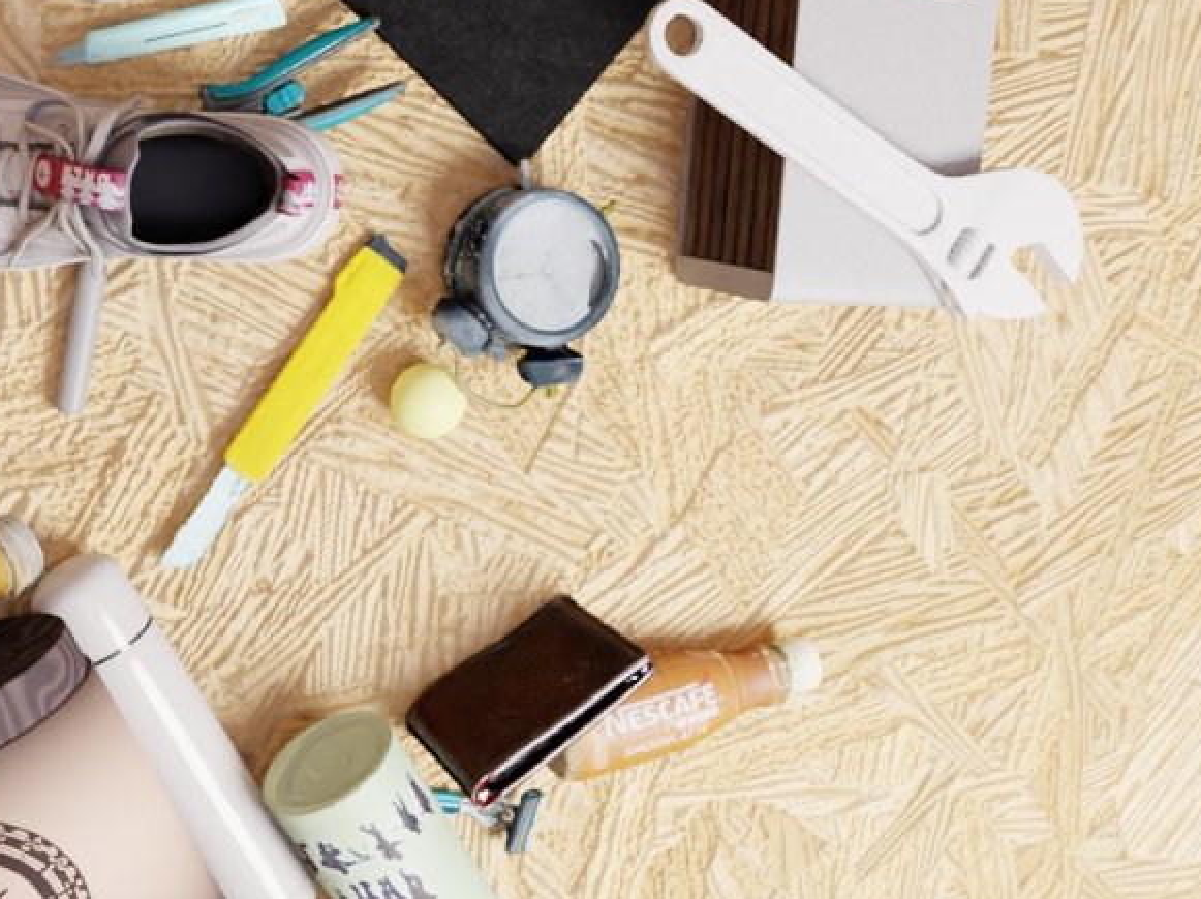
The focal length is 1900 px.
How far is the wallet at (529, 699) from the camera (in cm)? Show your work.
Edge pixels: (436, 761), (618, 632)
Actual size across the view ≈ 12.0 cm
Size in the image = √((618 − 436)² + (761 − 632)²) = 223 px
Depth = focal length × actual size ÷ size in the image = 1900 × 12.0 ÷ 223 = 102.2 cm
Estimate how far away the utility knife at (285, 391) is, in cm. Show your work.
Edge pixels: (390, 243), (177, 569)
Actual size across the view ≈ 20.3 cm
Size in the image = √((390 − 177)² + (569 − 243)²) = 389 px
Depth = focal length × actual size ÷ size in the image = 1900 × 20.3 ÷ 389 = 99.2 cm
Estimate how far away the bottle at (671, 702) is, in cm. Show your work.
Edge pixels: (552, 765), (816, 648)
Actual size across the view ≈ 16.4 cm
Size in the image = √((816 − 552)² + (765 − 648)²) = 289 px
Depth = focal length × actual size ÷ size in the image = 1900 × 16.4 ÷ 289 = 107.8 cm
